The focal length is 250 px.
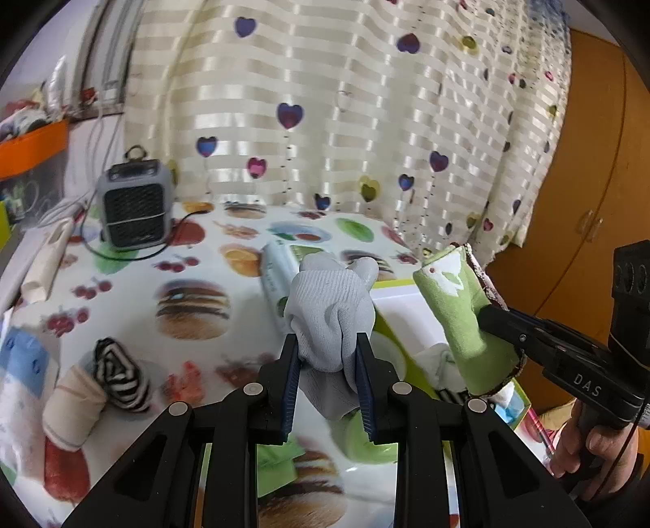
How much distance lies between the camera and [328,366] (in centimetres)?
10.9

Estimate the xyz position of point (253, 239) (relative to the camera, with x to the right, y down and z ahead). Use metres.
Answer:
(-0.123, -0.063, 0.421)

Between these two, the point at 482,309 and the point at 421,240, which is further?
the point at 421,240

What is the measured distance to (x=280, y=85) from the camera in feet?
1.364

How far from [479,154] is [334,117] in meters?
0.518

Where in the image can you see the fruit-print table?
(195, 252)

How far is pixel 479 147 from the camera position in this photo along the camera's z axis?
2.041 feet

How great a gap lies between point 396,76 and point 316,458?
713 millimetres

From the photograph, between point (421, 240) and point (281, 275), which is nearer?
point (281, 275)

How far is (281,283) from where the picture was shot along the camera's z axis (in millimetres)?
284

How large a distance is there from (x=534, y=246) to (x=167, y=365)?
3.766ft

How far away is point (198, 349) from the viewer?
0.230 m

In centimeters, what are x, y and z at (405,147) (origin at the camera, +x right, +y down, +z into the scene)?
(20.7, -32.6, 55.4)

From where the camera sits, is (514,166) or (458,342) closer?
(458,342)

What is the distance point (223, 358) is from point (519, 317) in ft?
0.863

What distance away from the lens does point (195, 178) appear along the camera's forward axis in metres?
0.463

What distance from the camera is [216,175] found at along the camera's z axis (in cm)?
47.5

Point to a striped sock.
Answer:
(121, 377)

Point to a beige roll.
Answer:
[70,406]

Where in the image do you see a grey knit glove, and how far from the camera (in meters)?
(331, 312), 0.113 meters

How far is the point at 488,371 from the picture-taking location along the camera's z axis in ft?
0.459
